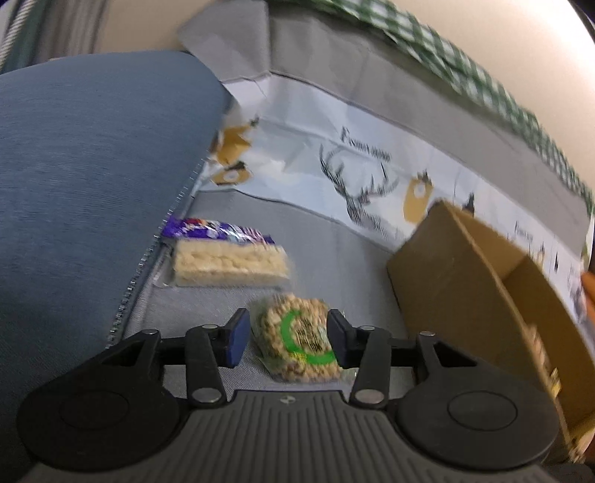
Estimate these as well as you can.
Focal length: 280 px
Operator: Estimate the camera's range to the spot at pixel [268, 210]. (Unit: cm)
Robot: roughly 36.7 centimeters
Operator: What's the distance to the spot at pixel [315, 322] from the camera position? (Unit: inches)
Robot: roughly 9.0 inches
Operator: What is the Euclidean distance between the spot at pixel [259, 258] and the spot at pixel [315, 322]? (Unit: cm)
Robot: roughly 8.2 centimeters
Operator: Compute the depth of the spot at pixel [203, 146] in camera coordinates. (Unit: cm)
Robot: roughly 33.0 centimeters
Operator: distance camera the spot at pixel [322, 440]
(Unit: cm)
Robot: roughly 4.6 centimeters
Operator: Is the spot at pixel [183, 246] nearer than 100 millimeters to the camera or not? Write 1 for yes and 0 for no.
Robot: 0
